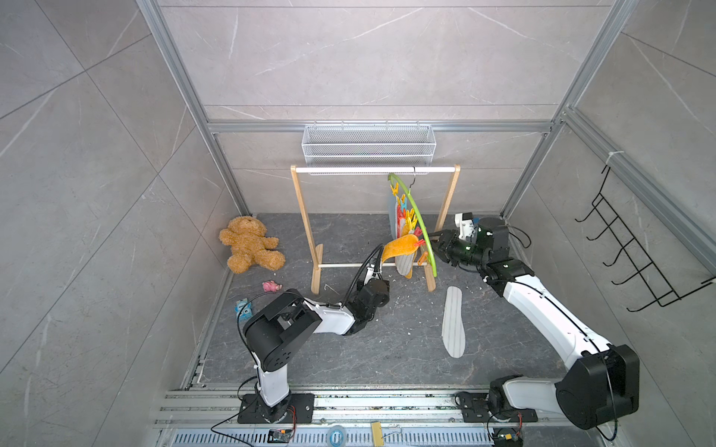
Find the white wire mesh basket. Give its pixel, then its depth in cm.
(325, 143), 93.8 cm
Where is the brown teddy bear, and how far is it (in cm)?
(247, 238), 103.5 cm
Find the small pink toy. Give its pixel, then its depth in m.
(270, 286), 0.965 m
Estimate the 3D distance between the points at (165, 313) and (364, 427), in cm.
63.0
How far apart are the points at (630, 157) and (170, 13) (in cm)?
125.2
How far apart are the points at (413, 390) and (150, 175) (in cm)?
93.5
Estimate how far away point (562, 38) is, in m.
0.763
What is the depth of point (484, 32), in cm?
74.6
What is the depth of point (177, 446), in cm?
70.6
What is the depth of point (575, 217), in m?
0.855
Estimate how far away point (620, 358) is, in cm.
42.8
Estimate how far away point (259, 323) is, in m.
0.500
